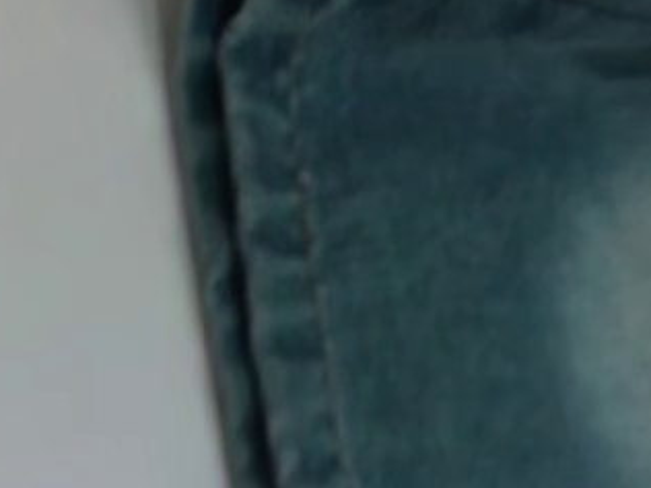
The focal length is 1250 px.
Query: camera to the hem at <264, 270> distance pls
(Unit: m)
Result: 0.20 m
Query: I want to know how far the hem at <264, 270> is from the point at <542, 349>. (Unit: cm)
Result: 7 cm
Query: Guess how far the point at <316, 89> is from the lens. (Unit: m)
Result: 0.21 m
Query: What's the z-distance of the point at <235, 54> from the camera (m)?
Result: 0.20 m
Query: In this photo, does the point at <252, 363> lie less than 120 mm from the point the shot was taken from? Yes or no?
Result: No
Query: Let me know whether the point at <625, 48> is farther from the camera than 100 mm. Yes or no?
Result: Yes
